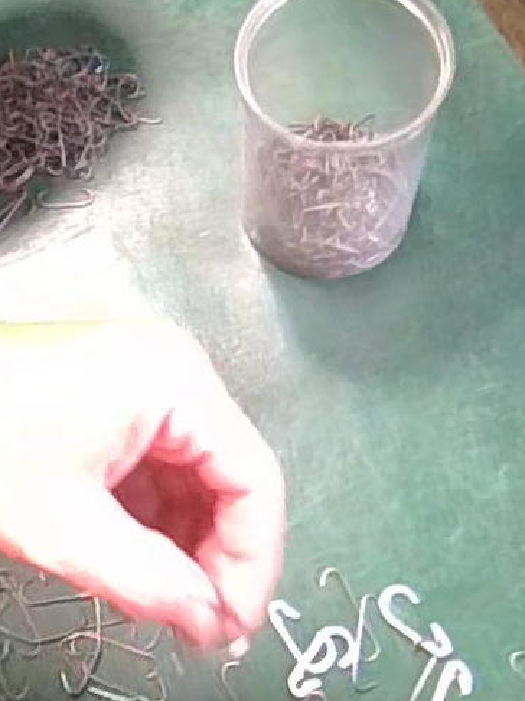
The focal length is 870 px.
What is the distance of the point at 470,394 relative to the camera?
0.470m

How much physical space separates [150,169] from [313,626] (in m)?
0.278

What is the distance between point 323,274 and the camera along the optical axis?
19.52 inches

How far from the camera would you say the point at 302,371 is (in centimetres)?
47.7

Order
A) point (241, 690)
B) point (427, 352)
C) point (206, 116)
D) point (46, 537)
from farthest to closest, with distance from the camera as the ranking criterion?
point (206, 116) > point (427, 352) > point (241, 690) > point (46, 537)

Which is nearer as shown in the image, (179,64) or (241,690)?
(241,690)

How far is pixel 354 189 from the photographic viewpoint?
48.0 centimetres

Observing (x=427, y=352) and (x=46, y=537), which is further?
(x=427, y=352)

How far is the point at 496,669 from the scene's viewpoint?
16.58 inches

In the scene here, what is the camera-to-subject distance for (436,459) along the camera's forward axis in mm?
458

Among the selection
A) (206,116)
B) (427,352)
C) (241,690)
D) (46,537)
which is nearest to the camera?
(46,537)

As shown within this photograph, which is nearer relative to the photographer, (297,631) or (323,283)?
(297,631)

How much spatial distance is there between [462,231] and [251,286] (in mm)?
126

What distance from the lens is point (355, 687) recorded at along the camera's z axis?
0.414 metres

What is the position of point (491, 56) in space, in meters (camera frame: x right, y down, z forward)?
(0.150, -0.192, 0.568)

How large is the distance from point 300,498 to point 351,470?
2.9 centimetres

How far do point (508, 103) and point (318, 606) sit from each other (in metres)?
0.328

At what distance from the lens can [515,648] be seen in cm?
42.4

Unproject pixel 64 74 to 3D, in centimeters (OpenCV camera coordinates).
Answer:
(-12.7, -17.6, 53.8)

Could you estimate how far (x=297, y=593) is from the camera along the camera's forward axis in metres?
0.429

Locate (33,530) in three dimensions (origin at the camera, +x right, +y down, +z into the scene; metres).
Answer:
(-0.054, 0.042, 0.208)

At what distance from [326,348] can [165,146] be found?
16.9 cm

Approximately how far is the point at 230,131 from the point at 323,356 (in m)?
0.162
